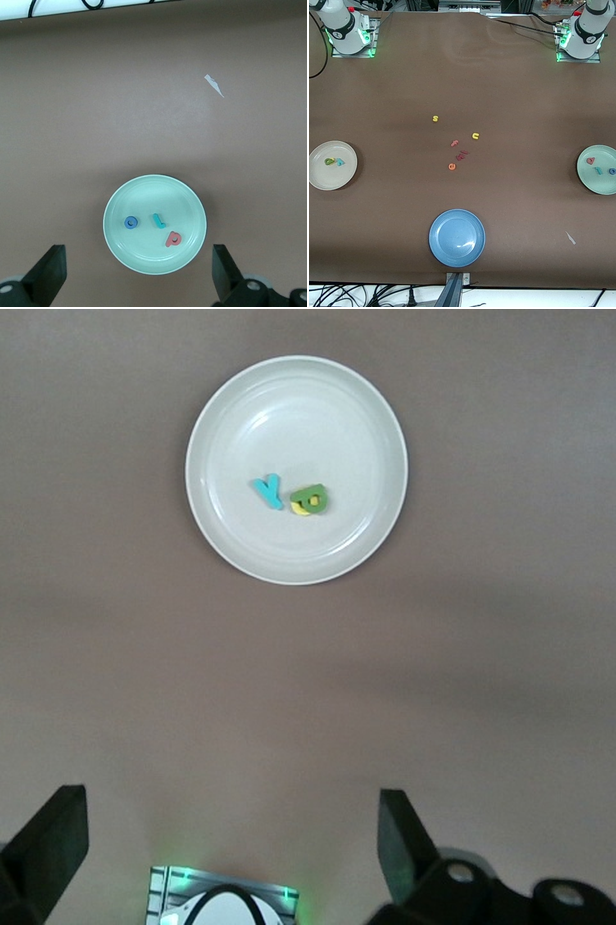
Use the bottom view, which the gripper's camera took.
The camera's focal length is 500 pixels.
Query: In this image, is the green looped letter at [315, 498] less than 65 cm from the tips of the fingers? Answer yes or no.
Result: yes
